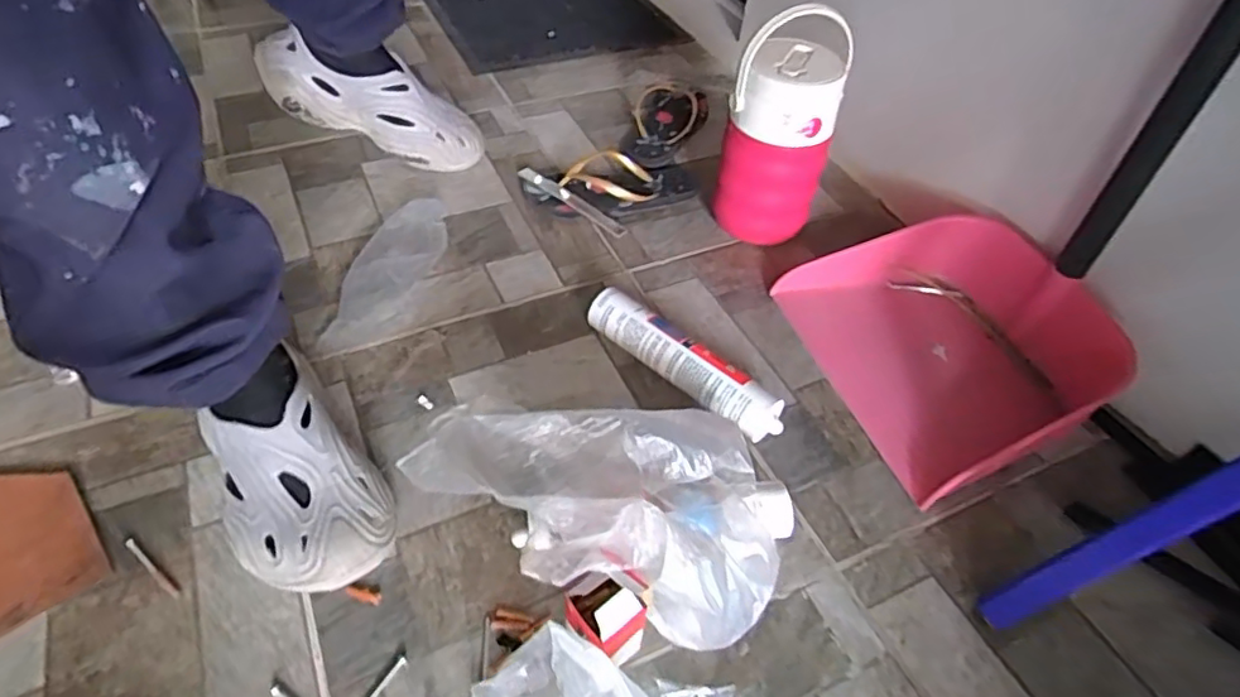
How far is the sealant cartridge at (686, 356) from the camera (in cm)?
70.4
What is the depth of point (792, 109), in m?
0.750
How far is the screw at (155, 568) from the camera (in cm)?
55.5
